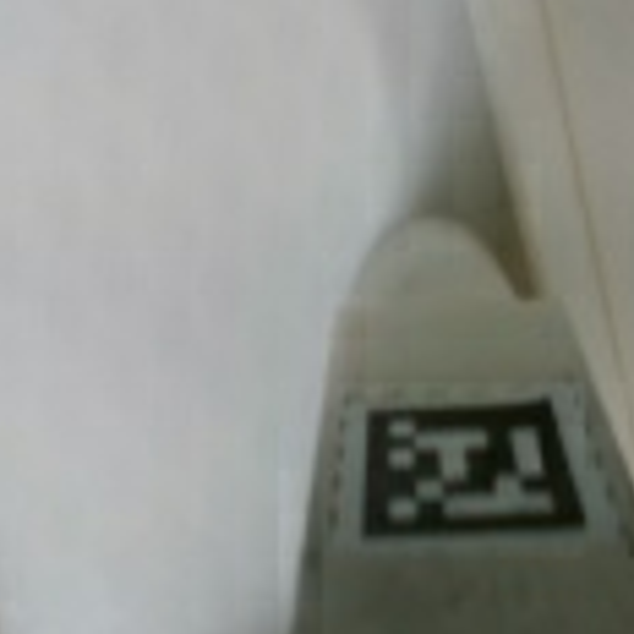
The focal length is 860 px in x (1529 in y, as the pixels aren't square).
closer to viewer the surface at 144,2 vs the surface at 593,35: The surface at 593,35
sensor-to-surface at 582,308 distance: 5 inches
distant one of the surface at 347,265, the surface at 560,303: The surface at 347,265
